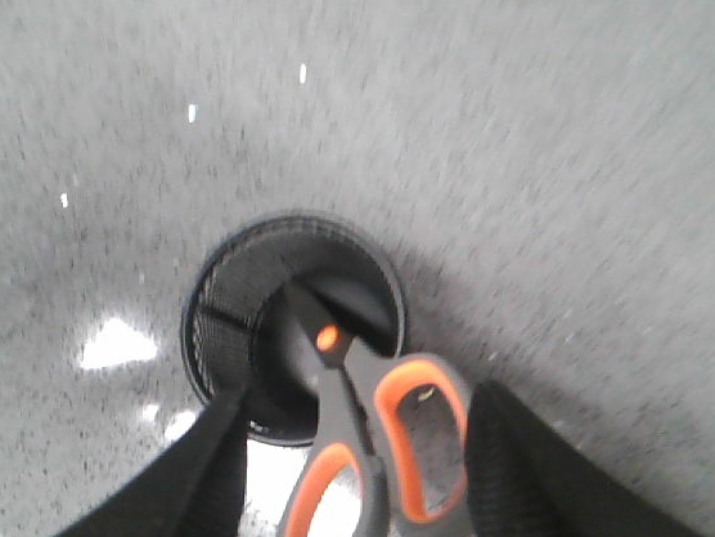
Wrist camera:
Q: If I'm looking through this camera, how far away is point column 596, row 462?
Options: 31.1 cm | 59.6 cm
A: 31.1 cm
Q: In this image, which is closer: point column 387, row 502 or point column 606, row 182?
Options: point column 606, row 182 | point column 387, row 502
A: point column 387, row 502
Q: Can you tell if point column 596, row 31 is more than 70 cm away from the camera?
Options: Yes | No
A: No
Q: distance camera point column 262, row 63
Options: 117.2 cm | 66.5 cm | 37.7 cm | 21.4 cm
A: 37.7 cm
